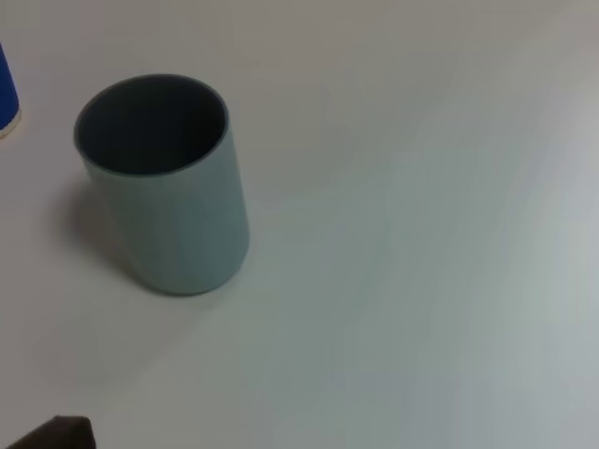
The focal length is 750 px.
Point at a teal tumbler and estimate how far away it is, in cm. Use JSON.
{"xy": [169, 183], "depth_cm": 31.3}
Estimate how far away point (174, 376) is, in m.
0.366
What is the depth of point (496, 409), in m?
0.360
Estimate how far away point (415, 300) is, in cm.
40.0
